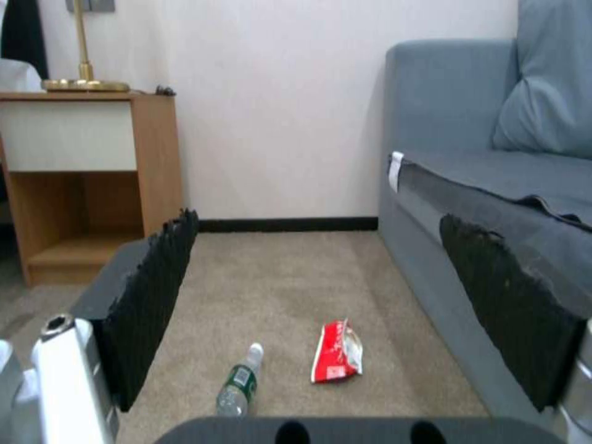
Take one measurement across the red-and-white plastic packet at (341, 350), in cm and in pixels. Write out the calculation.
Physical size ≈ 10.6 cm
Edge pixels: (316, 350), (362, 350)
Apparent size = 362 - 316 = 46 px
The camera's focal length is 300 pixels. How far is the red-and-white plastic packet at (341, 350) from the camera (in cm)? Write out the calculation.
Depth = focal length · physical size / apparent size = 300 · 10.6 / 46 = 69.1 cm
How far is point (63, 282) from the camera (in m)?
0.95
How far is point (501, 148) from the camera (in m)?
1.06
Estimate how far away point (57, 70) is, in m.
1.19
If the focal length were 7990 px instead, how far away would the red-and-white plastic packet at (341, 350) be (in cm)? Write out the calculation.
Depth = focal length · physical size / apparent size = 7990 · 10.6 / 46 = 1841.2 cm
